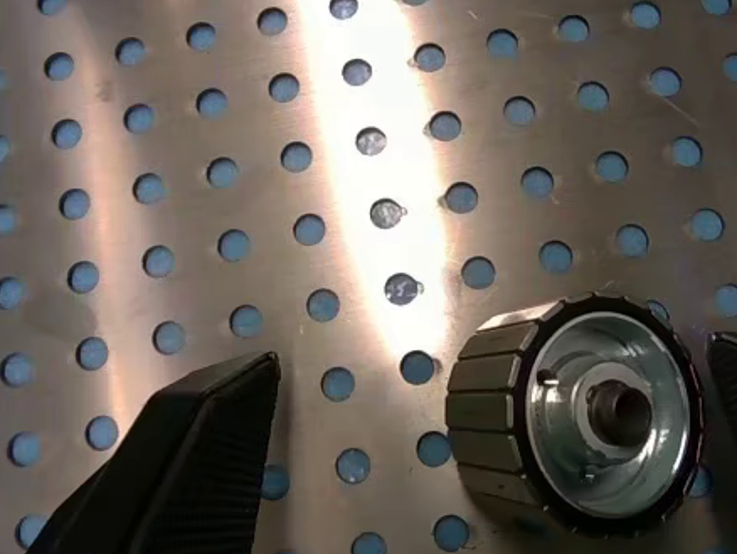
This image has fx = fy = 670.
Q1. Measure the width of the roller at [572, 413] from the image.
A1. around 4 cm

